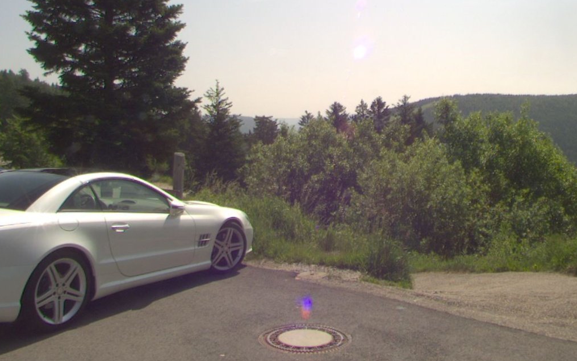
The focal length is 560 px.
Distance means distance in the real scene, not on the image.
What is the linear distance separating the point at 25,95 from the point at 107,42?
10.7 ft

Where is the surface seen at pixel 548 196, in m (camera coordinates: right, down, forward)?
(8.22, 0.50, 17.13)

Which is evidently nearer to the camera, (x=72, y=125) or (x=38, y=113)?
(x=38, y=113)

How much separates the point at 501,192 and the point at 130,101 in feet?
38.6

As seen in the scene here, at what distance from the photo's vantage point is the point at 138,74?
19.0 metres

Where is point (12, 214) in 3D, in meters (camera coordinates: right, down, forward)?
(-2.23, 0.26, 4.72)

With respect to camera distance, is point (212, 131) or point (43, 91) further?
point (212, 131)

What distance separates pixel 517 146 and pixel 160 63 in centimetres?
1179

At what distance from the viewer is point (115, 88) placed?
18.0m

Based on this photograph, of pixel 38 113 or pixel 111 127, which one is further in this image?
pixel 38 113

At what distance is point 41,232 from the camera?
4.78 meters

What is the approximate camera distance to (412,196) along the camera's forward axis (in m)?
14.5

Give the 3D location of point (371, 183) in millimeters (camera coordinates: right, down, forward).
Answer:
(2403, 96, 15886)

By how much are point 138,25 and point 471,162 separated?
11.8 meters

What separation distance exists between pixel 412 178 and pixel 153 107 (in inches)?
361

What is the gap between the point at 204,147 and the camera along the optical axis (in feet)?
101

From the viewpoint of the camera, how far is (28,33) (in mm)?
17877

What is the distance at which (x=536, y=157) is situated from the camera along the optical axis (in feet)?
52.2

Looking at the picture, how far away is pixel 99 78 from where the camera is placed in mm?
17684

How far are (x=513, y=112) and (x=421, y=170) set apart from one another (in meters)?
4.01

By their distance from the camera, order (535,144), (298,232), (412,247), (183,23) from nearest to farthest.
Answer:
(298,232), (412,247), (535,144), (183,23)

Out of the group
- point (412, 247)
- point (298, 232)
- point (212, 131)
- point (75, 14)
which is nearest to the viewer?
point (298, 232)

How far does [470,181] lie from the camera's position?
48.7ft
